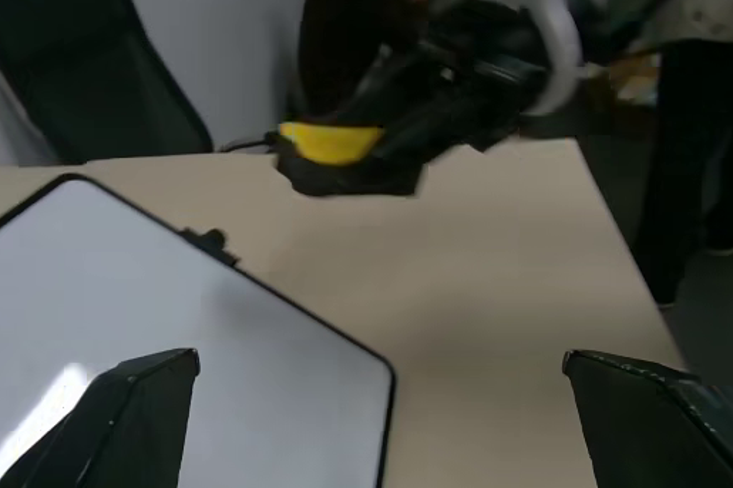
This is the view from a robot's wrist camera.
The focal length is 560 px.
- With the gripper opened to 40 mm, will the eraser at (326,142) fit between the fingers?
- yes
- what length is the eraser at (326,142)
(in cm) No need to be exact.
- 4 cm, roughly.
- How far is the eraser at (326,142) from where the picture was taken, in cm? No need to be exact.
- Close to 24 cm.
